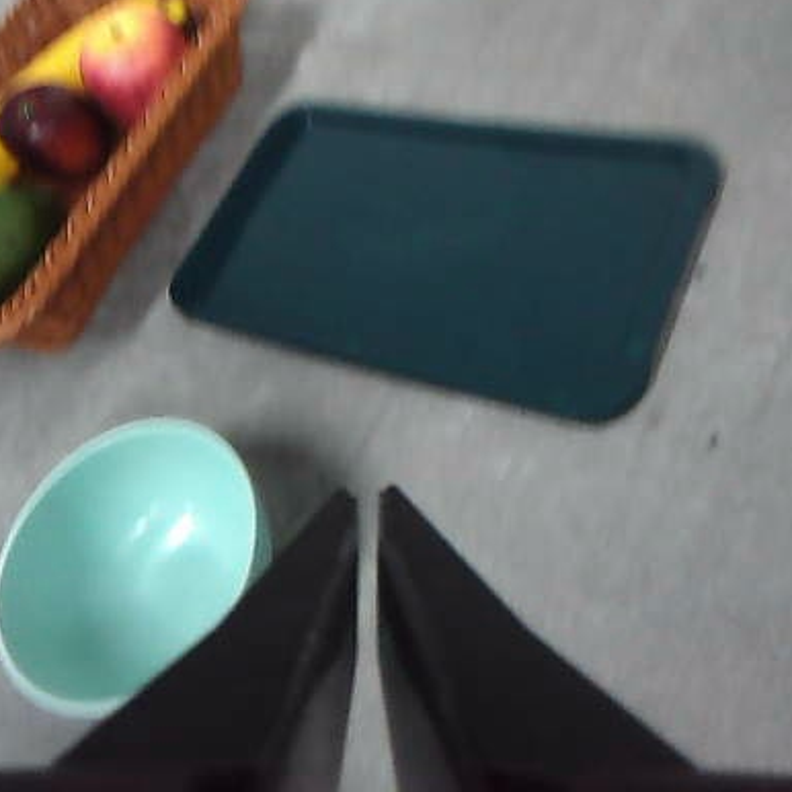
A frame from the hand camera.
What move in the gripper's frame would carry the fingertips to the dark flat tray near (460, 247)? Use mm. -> Go 50 mm right, 75 mm down and 345 mm forward.
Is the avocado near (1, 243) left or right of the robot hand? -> Left, as far as I can tell.
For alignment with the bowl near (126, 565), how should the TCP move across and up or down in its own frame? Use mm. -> To center the bowl near (126, 565) on the tool axis, the gripper moves 108 mm left and 195 mm down.
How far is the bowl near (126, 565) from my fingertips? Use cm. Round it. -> roughly 33 cm
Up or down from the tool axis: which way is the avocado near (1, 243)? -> For pointing at the avocado near (1, 243), the required vertical shift in the tool frame is down.
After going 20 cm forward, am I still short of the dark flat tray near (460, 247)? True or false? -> True
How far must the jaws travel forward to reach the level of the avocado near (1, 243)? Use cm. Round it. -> 38 cm.
